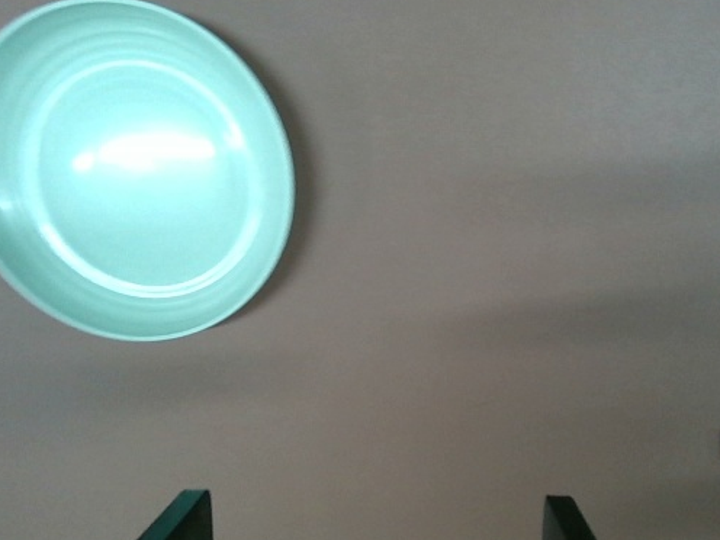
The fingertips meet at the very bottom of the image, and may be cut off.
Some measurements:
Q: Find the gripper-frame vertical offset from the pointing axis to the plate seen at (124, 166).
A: up: 5.3 inches
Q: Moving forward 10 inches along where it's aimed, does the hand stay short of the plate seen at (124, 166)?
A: no
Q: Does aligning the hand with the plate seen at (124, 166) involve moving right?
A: no
